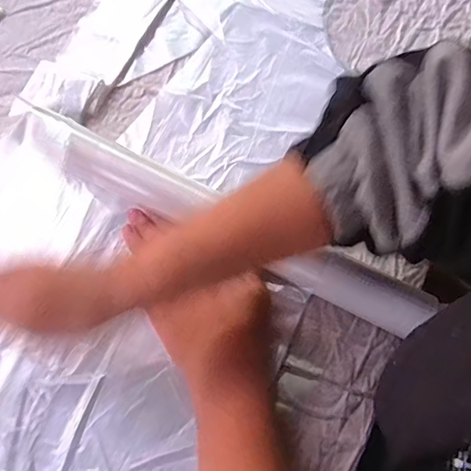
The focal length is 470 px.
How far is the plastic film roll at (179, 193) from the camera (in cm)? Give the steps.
Endpoints: (17, 110), (432, 315)
Physical size ~ 37.7 cm
Size in pixels = sqrt((432 - 17)**2 + (315 - 110)**2) = 463 px
Distance = focal length * physical size / size in pixels = 470 * 37.7 / 463 = 38.3 cm
